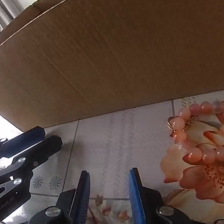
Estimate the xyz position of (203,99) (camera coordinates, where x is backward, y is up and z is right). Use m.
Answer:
(-0.147, 0.012, 0.077)

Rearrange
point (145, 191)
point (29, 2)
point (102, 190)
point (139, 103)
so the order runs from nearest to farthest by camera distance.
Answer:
1. point (145, 191)
2. point (102, 190)
3. point (139, 103)
4. point (29, 2)

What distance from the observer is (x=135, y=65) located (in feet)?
0.439

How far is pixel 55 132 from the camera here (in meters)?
0.210

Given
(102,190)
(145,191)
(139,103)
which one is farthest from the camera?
(139,103)

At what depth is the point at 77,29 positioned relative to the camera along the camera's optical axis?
11.2cm

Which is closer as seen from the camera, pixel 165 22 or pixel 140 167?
pixel 165 22

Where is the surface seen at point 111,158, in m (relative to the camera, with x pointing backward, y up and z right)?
(-0.155, -0.039, -0.001)

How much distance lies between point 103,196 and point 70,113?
9.2cm

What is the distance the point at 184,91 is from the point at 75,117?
11.2 centimetres

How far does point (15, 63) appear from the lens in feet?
0.451

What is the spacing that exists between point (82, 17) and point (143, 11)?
37mm

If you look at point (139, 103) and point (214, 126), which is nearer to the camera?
point (214, 126)

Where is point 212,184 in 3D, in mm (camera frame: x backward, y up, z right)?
(-105, -45, 66)

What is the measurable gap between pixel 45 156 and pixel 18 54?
0.096 metres

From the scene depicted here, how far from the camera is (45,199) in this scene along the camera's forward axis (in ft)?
0.522

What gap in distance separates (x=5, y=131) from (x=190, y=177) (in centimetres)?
27.1

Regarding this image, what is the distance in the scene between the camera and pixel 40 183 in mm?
174

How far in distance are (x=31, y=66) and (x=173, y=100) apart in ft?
0.402

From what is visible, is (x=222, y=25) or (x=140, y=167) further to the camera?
(x=140, y=167)

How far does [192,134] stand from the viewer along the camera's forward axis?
0.134 m

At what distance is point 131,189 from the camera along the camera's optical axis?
0.104 meters

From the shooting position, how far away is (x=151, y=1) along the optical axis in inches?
3.63
